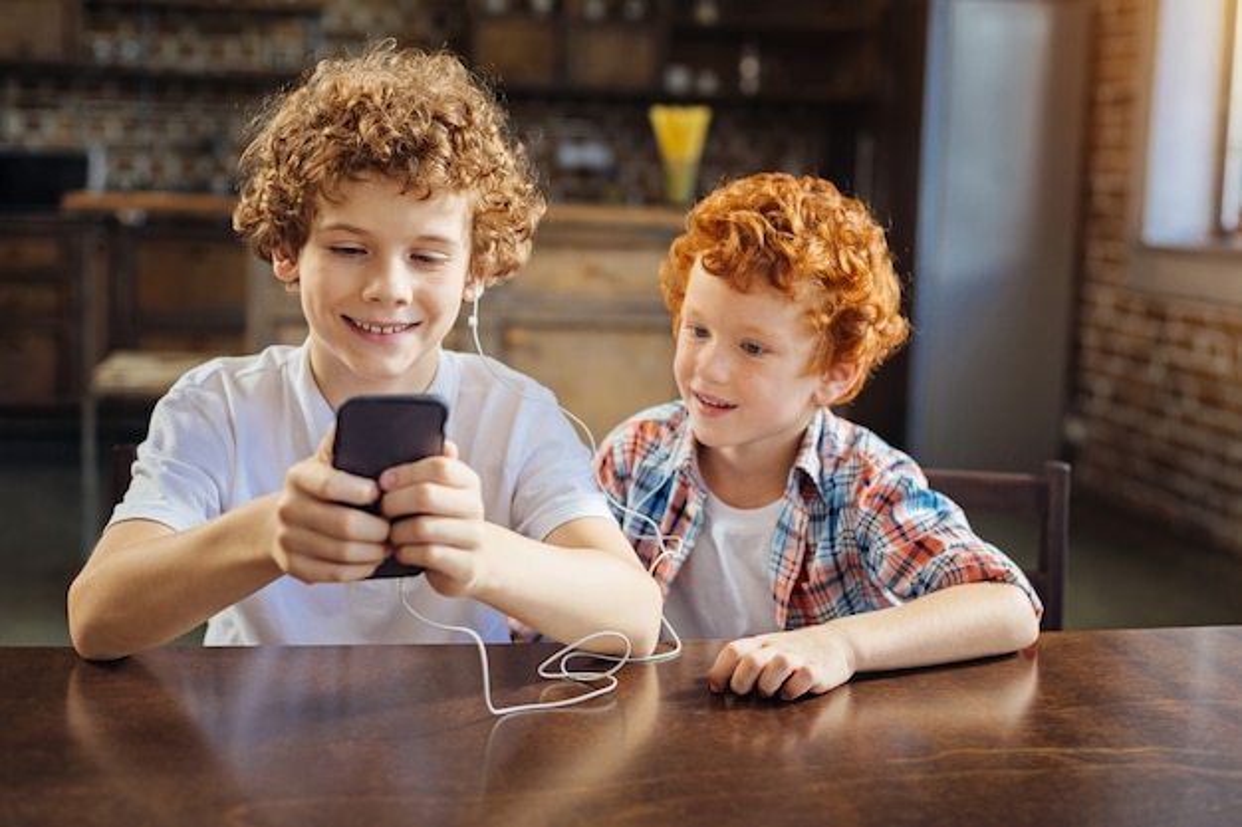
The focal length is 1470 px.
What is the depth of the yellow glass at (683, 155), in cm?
462.5
